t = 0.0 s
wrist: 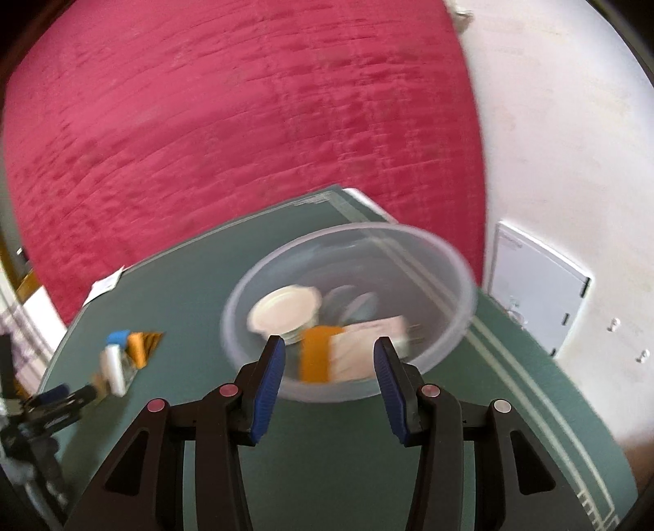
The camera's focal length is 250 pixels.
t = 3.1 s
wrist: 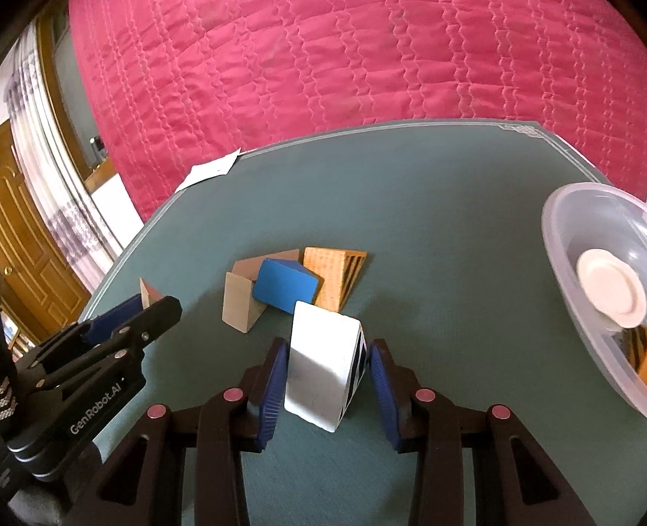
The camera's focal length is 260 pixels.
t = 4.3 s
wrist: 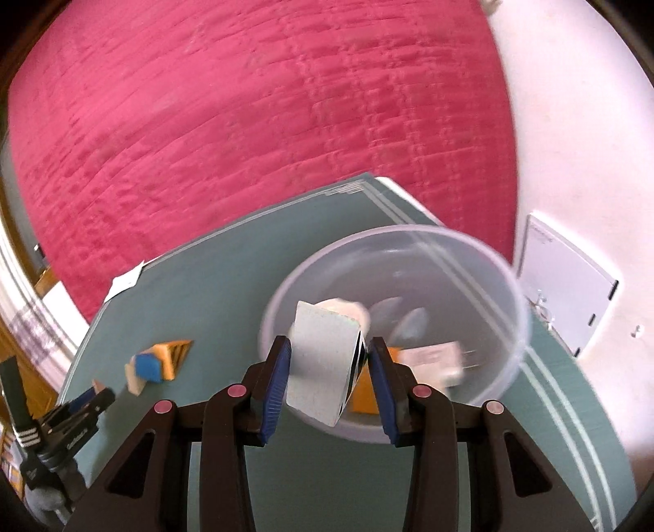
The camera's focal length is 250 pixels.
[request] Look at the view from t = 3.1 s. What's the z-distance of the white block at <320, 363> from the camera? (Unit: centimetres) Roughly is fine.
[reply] 10 cm
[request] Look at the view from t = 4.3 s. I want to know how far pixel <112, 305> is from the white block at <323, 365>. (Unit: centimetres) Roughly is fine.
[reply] 64 cm
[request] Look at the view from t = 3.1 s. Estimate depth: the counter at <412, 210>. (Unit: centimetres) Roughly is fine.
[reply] 22 cm
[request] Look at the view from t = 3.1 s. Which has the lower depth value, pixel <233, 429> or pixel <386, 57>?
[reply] pixel <233, 429>
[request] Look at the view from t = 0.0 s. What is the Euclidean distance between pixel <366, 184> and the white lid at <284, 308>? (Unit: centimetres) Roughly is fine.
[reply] 50 cm
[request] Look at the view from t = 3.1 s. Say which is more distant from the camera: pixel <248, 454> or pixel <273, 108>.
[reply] pixel <273, 108>
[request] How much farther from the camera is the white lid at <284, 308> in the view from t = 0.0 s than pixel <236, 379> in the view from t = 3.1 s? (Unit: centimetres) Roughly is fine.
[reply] 8 cm
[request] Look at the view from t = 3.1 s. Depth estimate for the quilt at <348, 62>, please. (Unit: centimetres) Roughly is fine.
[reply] 39 cm
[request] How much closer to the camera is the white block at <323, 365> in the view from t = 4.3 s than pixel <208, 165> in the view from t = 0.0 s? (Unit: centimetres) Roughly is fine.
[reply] 41 cm
